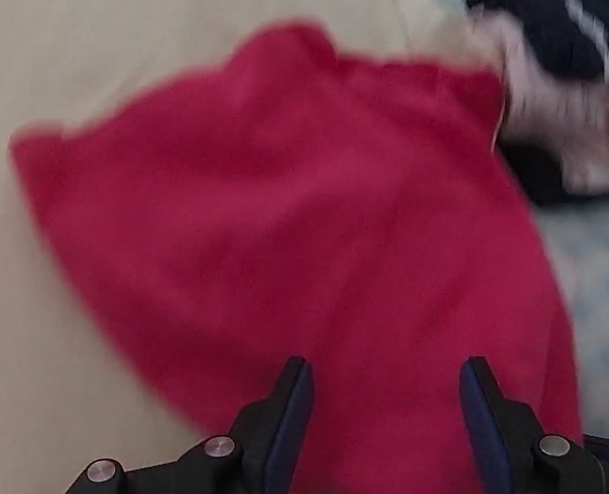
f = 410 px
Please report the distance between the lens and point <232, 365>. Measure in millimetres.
126 mm.
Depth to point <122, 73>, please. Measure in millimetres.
172 mm.
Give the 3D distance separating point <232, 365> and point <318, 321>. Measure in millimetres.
31 mm.
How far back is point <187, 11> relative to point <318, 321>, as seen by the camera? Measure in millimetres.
64 mm.
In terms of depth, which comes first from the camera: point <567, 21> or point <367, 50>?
Point <567, 21>.
